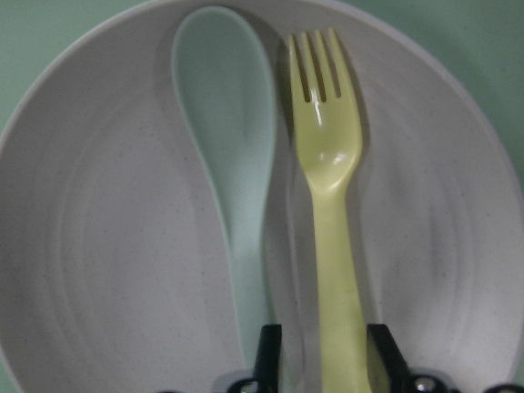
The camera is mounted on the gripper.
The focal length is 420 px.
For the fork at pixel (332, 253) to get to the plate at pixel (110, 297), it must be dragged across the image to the left.
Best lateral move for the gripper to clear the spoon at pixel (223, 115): right.
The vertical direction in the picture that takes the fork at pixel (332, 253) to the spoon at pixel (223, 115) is up.
